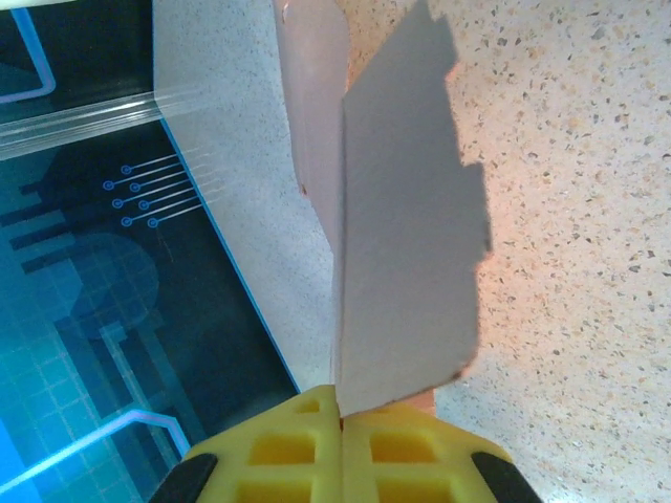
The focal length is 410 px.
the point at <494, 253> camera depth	23.3 cm
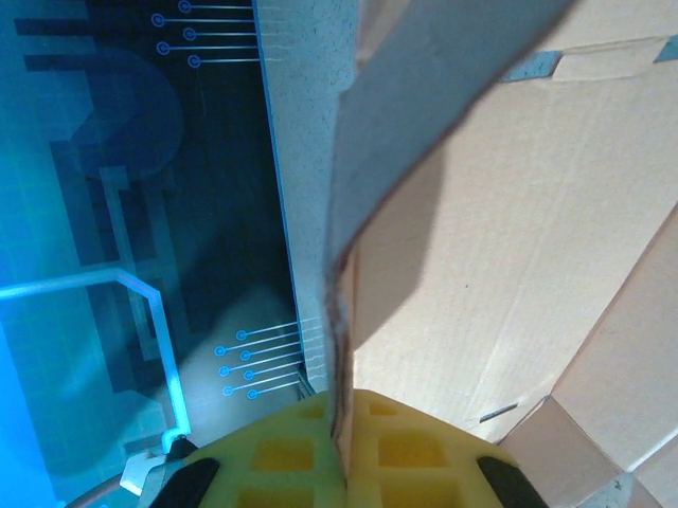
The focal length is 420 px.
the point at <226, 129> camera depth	63.3 cm
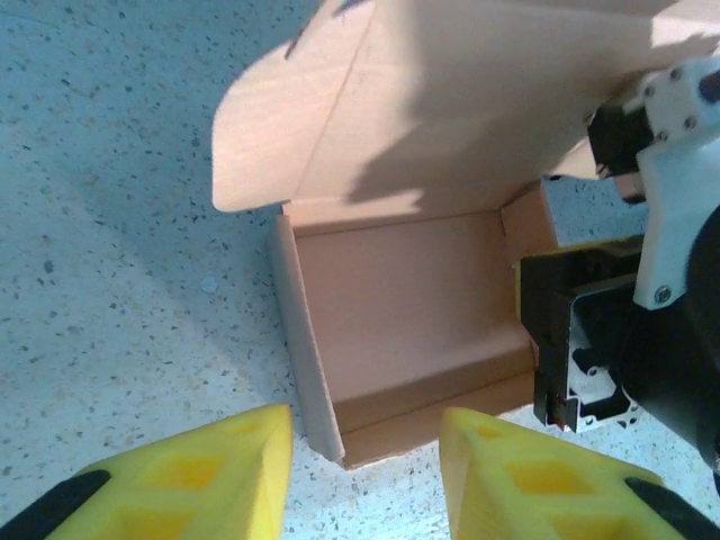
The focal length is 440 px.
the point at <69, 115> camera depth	19.6 cm
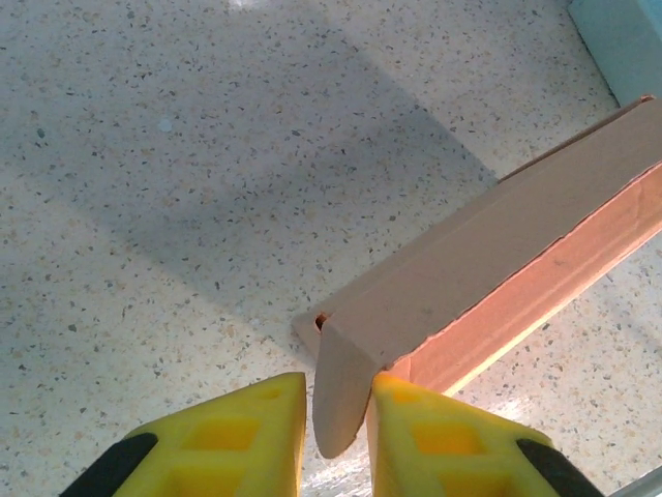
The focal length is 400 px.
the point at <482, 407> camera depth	22.1 cm
